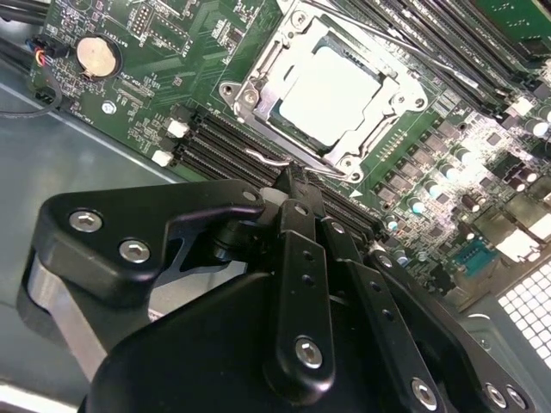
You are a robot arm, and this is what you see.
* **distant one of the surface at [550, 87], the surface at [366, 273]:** the surface at [550, 87]
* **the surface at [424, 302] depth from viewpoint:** 103 mm
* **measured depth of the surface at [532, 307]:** 199 mm
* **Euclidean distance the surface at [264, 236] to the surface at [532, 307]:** 185 mm
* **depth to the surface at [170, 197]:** 92 mm
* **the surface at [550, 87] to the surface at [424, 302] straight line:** 149 mm
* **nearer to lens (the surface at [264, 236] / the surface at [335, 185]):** the surface at [264, 236]
